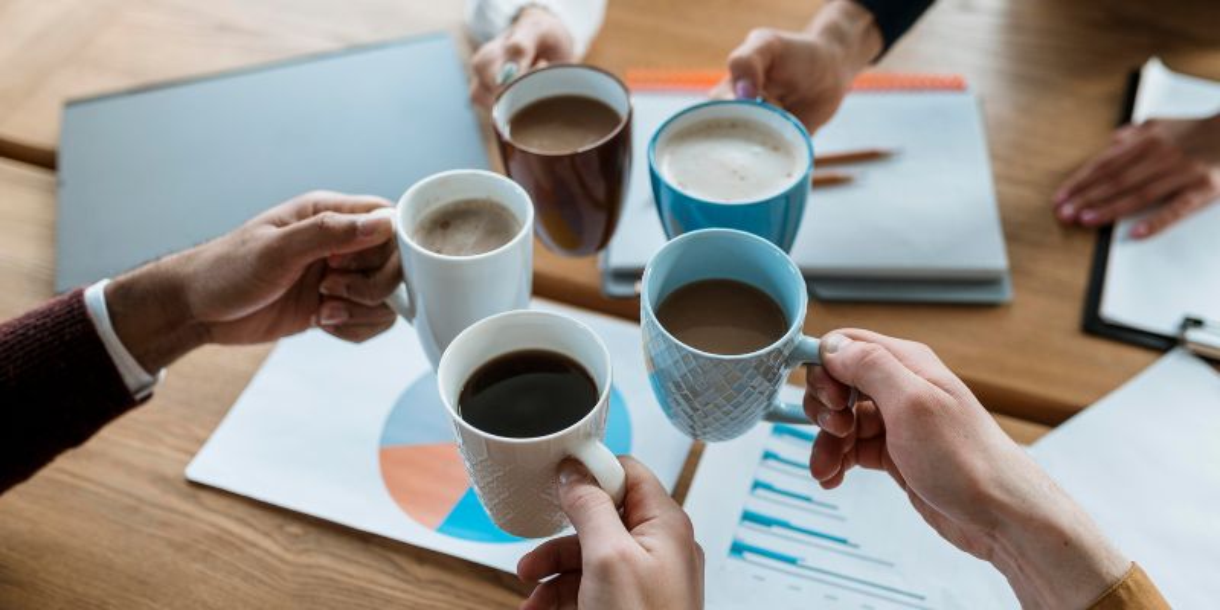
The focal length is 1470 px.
Tell me the distance from the camera to the blue textured mug at pixel x=720, y=375. (in inches) A rough figure will do. Number only. 29
Who is nearer to the camera, the spot at x=333, y=231 or the spot at x=200, y=9? spot at x=333, y=231
Measure how far the white paper with chart at pixel x=397, y=439 and the spiral notebook at pixel x=866, y=215 are from each other. (in inches) A rough figure will do. Number only. 13
Report the depth value at the white paper with chart at pixel x=397, y=439. (in inches) A rough figure will do. Number only. 34
Between the blue textured mug at pixel x=720, y=375 and the spot at x=552, y=3, how far is it in inches? A rough figure will do. Number only. 17
